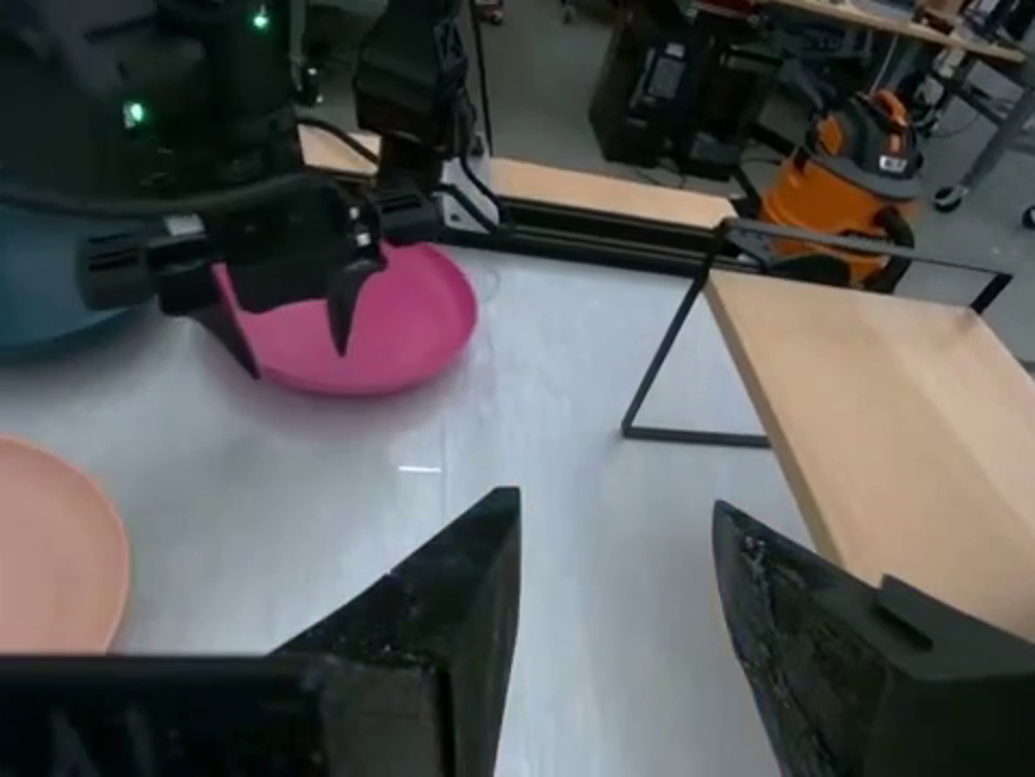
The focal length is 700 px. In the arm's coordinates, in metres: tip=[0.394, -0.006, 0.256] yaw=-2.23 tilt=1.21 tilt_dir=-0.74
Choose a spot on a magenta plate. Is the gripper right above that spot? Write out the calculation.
Magenta plate: pixel (389, 331)
Spot straight below the gripper: below the image
Gap right in the image ≈ -0.066 m
Gap up in the image ≈ 0.331 m
Image right, in the arm's axes = (cos(yaw), sin(yaw)) = (cos(-2.23), sin(-2.23)) = (-0.612, -0.790)
Image up, in the arm's axes = (-sin(yaw), cos(yaw)) = (0.790, -0.612)
Move = gap right · image right + gap up · image up = -0.066 · (-0.612, -0.790) + 0.331 · (0.790, -0.612) = (0.302, -0.150) m
Goal = tip + move = (0.394, -0.006) + (0.302, -0.150) = (0.696, -0.156) m
Length of the move = √(0.302² + (-0.150)²) = 0.337 m
Lined up (within 0.02 m)? 0.337 ≥ 0.02, so no
